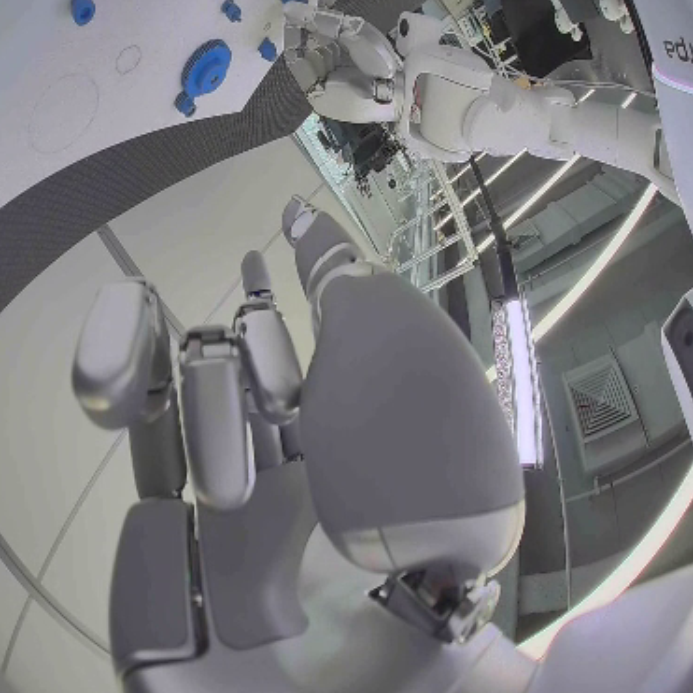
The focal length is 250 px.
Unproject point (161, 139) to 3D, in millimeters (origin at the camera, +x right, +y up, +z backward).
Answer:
(-240, 212, -225)

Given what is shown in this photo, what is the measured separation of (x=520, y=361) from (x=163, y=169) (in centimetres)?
83.4

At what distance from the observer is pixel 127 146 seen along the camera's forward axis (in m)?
0.180

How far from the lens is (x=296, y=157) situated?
124.5cm

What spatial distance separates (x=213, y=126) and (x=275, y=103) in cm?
17.7

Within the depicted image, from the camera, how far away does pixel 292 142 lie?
3.942ft

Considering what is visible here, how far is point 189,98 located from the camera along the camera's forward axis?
0.188m

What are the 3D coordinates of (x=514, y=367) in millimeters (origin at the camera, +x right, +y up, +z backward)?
(439, -53, -583)

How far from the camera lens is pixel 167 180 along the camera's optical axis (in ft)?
1.049

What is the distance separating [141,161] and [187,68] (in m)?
0.134

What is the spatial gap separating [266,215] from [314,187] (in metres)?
0.380

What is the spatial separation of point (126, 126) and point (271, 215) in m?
1.128

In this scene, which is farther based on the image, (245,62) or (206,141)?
(206,141)

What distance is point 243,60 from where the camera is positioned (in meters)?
0.219

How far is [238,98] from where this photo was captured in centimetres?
28.9

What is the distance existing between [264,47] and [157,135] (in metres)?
0.166

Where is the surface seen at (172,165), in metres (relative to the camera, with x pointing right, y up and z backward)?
(-0.279, 0.228, -0.299)

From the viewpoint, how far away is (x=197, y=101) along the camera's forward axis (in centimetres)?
22.0

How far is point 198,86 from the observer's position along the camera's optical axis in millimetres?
178
